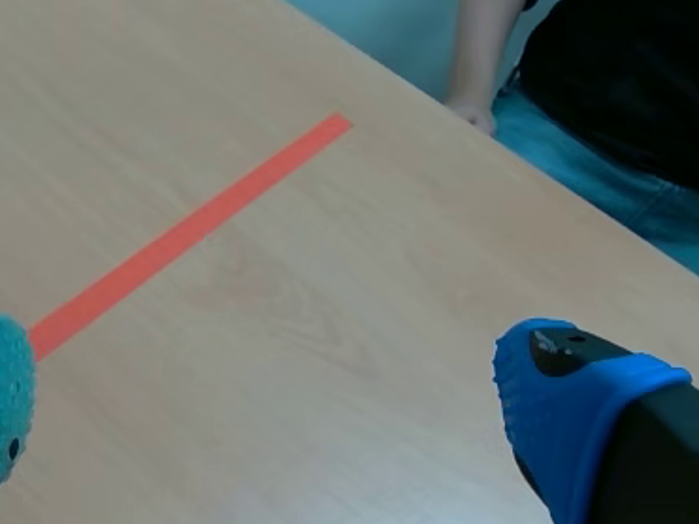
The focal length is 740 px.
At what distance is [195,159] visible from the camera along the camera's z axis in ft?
1.785

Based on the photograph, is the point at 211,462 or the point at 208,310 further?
the point at 208,310

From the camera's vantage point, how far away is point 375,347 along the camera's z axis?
0.480 m

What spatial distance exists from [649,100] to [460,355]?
1.583 feet

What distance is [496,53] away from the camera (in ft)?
2.685

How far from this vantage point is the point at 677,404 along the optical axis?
9.2cm

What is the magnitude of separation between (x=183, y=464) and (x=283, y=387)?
0.257 feet

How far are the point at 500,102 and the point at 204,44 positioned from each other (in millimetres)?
448

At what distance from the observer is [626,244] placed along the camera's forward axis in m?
0.624

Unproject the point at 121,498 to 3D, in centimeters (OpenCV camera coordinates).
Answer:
(-11.9, 12.3, 37.2)

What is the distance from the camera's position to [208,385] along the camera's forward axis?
42.9cm

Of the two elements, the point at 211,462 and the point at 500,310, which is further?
the point at 500,310

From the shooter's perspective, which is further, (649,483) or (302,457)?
(302,457)

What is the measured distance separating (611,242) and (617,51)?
311mm

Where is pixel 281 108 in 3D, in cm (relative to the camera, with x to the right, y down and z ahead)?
(-5.5, -12.3, 60.9)

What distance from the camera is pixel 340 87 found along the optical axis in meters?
0.647

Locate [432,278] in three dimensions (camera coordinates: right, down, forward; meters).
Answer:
(0.060, 0.012, 0.536)

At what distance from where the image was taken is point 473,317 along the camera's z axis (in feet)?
1.713

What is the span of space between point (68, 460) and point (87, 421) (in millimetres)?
25

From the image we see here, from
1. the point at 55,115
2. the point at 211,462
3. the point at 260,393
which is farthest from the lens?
the point at 55,115

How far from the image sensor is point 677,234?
0.895 m

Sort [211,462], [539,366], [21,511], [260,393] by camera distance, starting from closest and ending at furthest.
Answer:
[539,366] → [21,511] → [211,462] → [260,393]

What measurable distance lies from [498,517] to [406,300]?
0.525 ft
